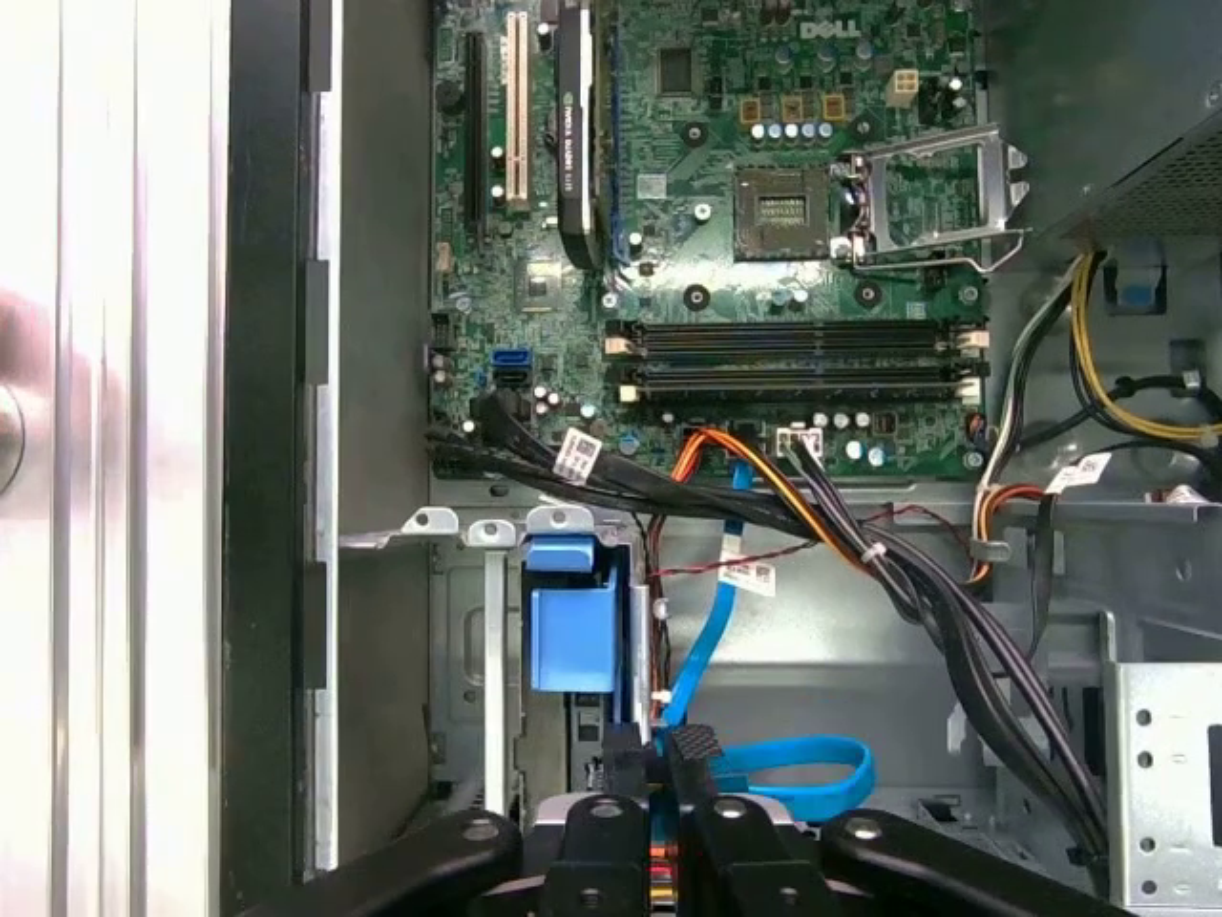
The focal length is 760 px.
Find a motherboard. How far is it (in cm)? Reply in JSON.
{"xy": [676, 253], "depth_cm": 33.8}
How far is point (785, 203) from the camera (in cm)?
33.4
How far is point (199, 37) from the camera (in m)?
0.379
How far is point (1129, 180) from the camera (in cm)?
24.3
